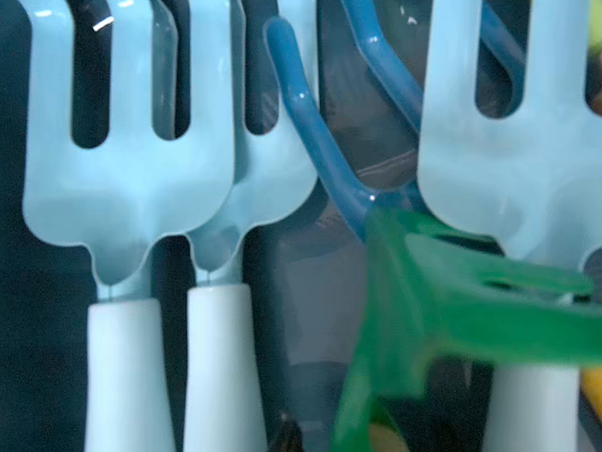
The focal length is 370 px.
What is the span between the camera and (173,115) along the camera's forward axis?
0.13 m

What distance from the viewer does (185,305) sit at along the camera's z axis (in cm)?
12.1

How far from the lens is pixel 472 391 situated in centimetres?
9.4

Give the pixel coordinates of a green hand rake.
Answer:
(442,314)

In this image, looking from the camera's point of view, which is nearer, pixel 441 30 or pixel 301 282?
pixel 441 30

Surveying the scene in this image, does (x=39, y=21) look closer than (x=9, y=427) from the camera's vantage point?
No

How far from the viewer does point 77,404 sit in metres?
0.12

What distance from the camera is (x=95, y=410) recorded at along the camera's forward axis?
105mm

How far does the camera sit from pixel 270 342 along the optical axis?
11.6cm

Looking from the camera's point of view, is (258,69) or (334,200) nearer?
(334,200)

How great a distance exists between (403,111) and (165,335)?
0.09 meters

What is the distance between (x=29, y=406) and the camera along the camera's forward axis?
11.5 cm

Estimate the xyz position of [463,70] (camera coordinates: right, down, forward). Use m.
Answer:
(0.042, -0.037, 0.091)

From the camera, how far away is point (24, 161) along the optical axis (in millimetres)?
134

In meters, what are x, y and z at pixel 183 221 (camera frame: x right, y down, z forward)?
(-0.032, -0.001, 0.114)

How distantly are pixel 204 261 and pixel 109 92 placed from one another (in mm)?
65

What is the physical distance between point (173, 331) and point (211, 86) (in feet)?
0.23

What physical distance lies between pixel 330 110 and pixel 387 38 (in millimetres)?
28
